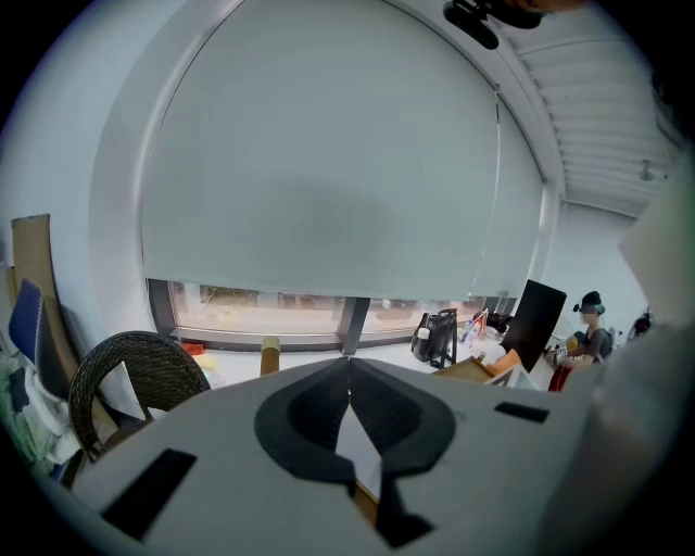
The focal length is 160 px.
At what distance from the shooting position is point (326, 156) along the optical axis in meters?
0.468

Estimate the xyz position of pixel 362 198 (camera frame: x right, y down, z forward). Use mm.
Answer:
(54, -288, 555)

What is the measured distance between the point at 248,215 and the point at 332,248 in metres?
0.301

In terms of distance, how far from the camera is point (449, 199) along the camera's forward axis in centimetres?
69.2

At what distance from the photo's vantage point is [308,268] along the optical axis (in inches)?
22.50

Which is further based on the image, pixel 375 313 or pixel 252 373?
pixel 375 313

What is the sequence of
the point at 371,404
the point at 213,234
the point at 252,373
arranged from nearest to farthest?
the point at 371,404
the point at 213,234
the point at 252,373

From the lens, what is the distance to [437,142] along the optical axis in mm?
576

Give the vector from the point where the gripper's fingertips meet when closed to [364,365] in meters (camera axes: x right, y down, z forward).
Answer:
(0.003, 0.002, -0.013)

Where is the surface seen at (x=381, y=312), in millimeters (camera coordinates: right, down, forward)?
(247, 245, 1141)

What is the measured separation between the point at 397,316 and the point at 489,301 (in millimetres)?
1223

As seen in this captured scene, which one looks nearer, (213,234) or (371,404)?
(371,404)

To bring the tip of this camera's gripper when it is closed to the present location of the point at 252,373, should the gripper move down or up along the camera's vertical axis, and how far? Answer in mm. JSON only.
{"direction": "down", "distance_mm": 355}

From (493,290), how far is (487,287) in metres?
0.186

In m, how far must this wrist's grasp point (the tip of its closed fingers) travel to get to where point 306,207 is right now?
0.504

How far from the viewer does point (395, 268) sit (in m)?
0.700

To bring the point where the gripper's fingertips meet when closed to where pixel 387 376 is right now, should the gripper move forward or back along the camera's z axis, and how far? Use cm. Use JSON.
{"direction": "back", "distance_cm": 3.0}

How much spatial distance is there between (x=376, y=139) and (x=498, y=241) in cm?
120.3

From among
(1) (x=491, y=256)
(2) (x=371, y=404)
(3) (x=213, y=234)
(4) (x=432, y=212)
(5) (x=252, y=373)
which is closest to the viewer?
(2) (x=371, y=404)

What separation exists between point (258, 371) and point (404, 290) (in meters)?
0.759

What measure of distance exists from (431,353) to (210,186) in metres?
1.275

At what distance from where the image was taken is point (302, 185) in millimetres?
476

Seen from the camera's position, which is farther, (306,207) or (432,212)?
(432,212)

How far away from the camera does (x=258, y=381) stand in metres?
0.068

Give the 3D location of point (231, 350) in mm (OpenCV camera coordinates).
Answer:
(-554, 349, 658)

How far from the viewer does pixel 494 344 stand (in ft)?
3.770

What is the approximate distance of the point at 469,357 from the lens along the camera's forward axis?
48.6 cm
